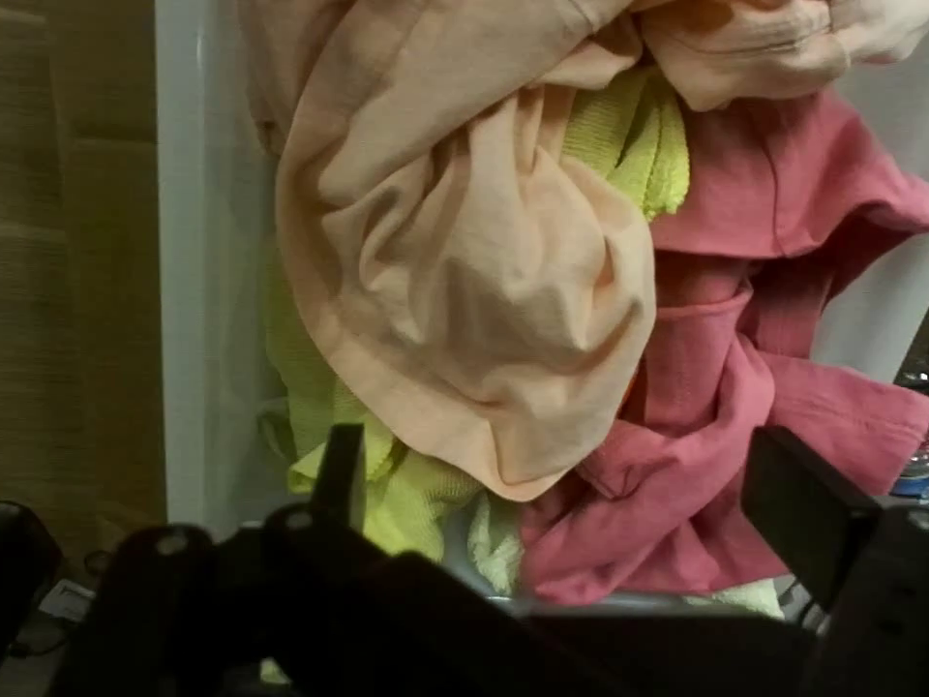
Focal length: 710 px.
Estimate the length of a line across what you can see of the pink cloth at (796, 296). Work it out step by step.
Actual size ~ 19.0 cm
Endpoints: (675, 592), (866, 128)
Size in the image = sqrt((866 - 675)**2 + (592 - 128)**2) = 502 px
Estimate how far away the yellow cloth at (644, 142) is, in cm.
24.3
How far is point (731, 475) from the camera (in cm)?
25.6
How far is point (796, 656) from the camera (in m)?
0.09
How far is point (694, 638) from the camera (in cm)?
9.1
